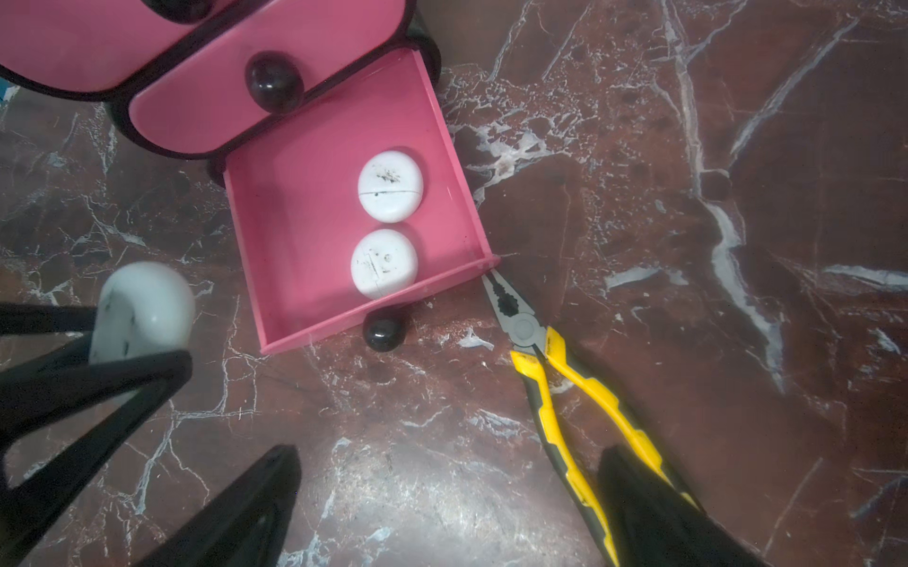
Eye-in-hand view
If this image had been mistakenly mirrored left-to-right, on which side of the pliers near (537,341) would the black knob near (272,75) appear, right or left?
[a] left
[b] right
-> b
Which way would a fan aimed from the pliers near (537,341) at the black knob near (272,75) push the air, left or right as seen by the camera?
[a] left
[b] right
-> a
